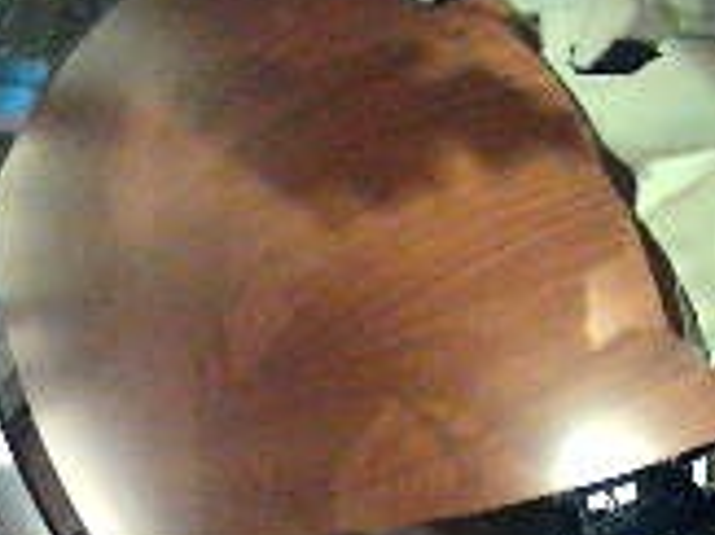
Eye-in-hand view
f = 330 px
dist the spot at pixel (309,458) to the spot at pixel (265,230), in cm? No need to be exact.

Looks like 15 centimetres.

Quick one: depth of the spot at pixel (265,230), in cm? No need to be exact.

20 centimetres or so.

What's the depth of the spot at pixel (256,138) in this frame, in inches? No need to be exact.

The camera is 8 inches from the spot at pixel (256,138).

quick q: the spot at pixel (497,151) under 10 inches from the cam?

Yes

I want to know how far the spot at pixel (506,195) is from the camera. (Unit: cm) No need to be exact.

Around 17 centimetres.

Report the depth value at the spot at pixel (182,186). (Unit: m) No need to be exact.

The depth is 0.23 metres.

